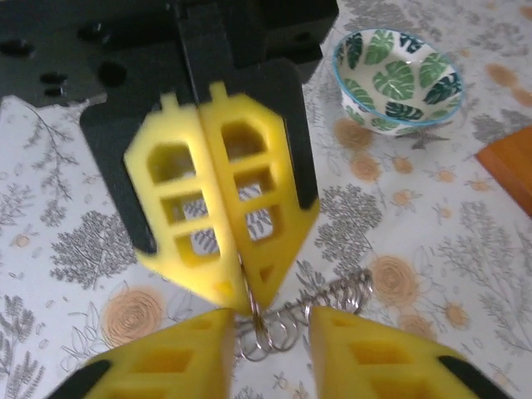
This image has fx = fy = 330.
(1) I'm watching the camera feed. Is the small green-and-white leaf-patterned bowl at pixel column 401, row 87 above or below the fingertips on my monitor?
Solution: above
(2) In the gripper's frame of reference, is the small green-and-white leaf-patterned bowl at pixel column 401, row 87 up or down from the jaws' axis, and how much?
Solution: up: 1.4 inches
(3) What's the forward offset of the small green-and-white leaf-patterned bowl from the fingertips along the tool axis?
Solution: about 11.3 inches
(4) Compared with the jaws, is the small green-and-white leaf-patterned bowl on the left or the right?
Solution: right
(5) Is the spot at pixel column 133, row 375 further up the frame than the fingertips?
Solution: no
